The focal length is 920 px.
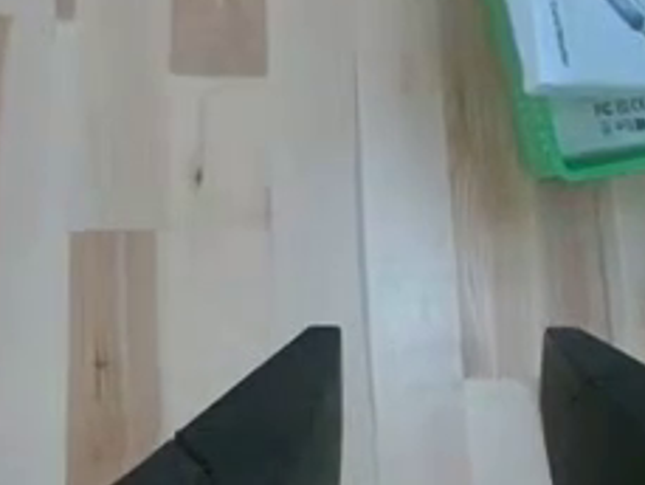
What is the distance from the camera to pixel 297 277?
16.68 inches

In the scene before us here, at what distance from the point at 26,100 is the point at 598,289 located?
286 mm

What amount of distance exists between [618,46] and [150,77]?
0.217 metres

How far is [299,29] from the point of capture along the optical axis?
447 mm

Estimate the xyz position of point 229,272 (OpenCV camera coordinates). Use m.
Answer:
(-0.042, 0.013, 0.419)

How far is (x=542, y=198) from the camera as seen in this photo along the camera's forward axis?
453mm

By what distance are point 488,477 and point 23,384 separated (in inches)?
8.26

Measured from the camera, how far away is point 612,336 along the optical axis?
446 mm

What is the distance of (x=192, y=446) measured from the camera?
0.246 feet

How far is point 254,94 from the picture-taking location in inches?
17.21

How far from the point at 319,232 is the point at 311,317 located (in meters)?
0.040

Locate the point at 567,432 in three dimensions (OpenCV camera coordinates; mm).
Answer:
(26, 20, 95)

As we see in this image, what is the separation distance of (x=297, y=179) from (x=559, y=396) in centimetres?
34.0

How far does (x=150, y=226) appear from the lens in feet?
1.365

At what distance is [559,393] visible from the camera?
0.098 metres

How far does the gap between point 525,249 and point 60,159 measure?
0.224 meters

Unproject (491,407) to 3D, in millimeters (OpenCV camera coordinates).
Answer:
(79, 77, 428)

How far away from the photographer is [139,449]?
39.7 centimetres
